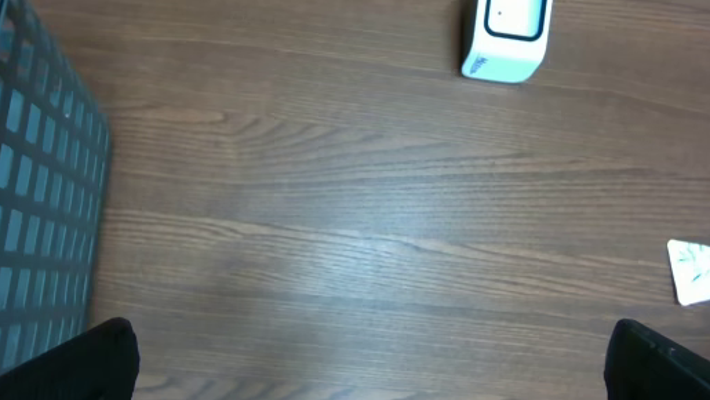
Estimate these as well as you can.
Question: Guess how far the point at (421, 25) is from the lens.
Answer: Approx. 56.8 cm.

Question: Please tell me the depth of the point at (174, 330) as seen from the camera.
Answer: Approx. 46.7 cm.

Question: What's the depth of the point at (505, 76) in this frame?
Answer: Approx. 54.9 cm.

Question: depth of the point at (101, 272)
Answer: Approx. 47.0 cm.

